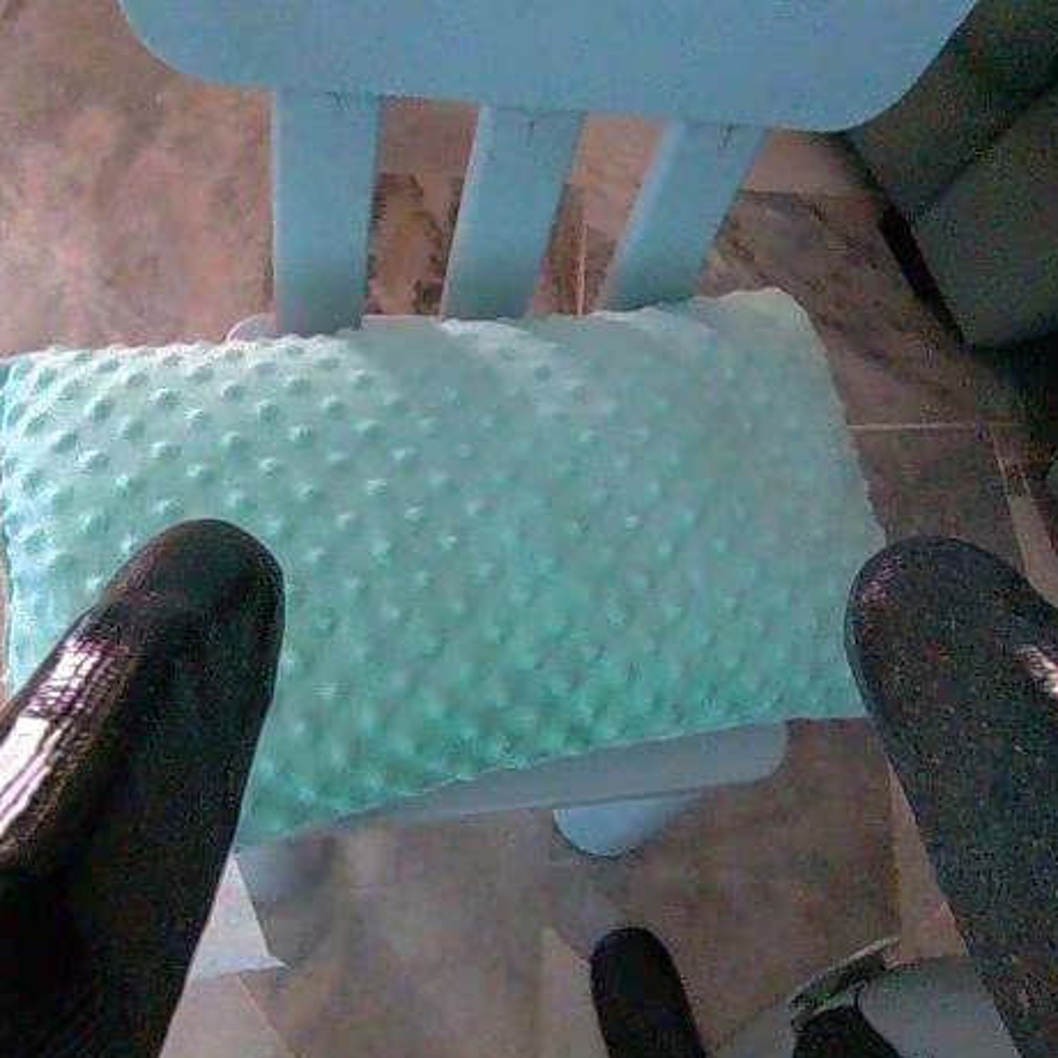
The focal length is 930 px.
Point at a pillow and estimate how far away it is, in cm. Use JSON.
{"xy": [426, 541], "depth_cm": 39.2}
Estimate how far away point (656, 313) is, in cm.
48.5
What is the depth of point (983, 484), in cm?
96.1
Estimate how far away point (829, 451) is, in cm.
46.7
